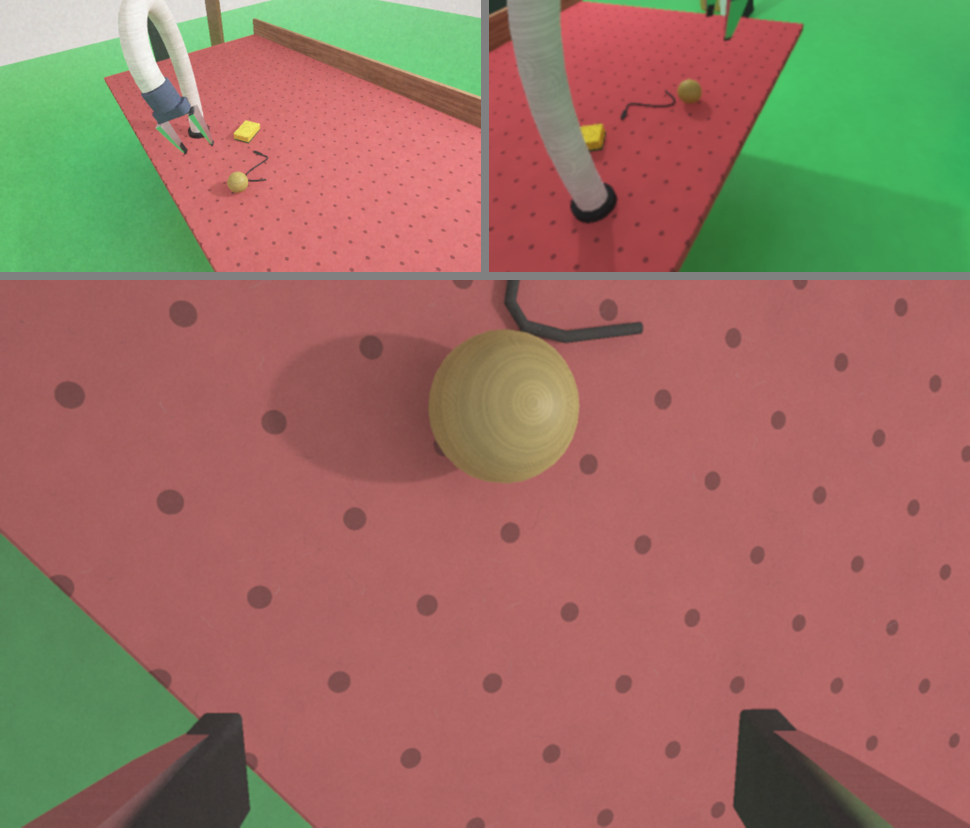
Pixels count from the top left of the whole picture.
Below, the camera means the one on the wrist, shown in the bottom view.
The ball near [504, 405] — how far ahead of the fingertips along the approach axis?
about 7.1 in

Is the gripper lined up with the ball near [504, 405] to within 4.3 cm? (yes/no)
no

